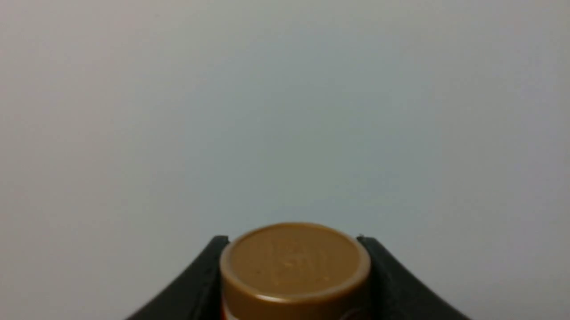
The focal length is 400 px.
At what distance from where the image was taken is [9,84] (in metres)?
0.309

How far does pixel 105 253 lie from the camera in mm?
342

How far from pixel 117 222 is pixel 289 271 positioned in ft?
0.929

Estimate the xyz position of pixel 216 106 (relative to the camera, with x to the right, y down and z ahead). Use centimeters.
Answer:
(-5.2, -4.1, 30.7)

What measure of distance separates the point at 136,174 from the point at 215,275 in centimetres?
25.3

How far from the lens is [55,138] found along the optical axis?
1.039 ft

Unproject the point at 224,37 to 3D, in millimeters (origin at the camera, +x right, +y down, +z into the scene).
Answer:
(-43, -88, 292)

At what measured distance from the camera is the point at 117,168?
32.0 cm

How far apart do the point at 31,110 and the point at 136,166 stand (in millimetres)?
89

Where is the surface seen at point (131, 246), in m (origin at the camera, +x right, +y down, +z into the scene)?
(-0.129, 0.073, 0.340)

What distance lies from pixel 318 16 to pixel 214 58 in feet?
0.267

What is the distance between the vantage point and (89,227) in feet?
1.100

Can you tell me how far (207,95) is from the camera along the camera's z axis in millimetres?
305

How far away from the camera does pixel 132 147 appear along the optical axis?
316 mm

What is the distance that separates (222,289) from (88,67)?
270mm

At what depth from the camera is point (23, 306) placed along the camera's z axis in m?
0.361

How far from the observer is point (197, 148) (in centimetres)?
31.5

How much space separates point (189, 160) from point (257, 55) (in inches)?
3.82
